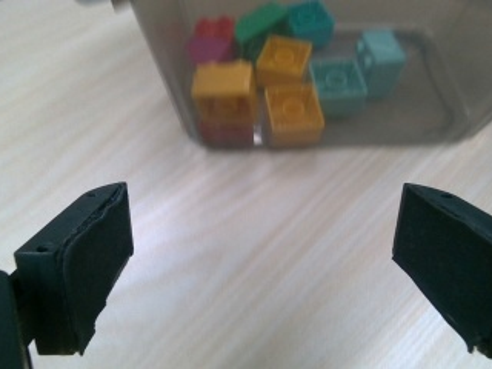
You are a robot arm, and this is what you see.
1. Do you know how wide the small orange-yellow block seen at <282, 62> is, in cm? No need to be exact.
2 centimetres
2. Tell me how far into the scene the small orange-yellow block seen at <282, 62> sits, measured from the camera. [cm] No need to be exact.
15 centimetres
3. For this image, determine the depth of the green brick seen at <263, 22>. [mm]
133 millimetres
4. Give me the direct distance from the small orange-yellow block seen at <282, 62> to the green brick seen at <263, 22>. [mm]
25 millimetres
